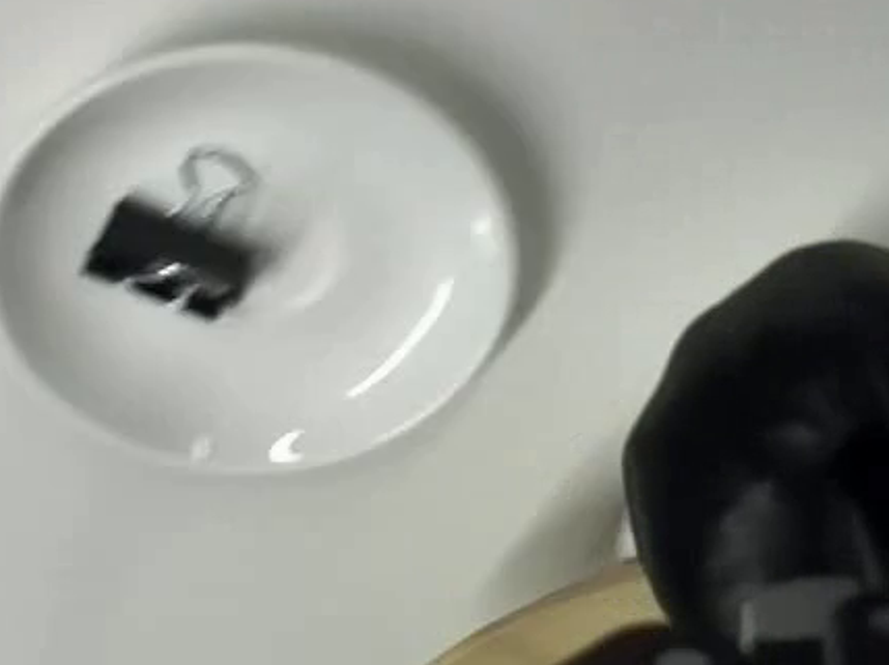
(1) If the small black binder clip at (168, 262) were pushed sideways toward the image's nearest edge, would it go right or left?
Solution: Left.
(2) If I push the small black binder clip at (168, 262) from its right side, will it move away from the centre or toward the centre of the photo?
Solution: Away from the centre.
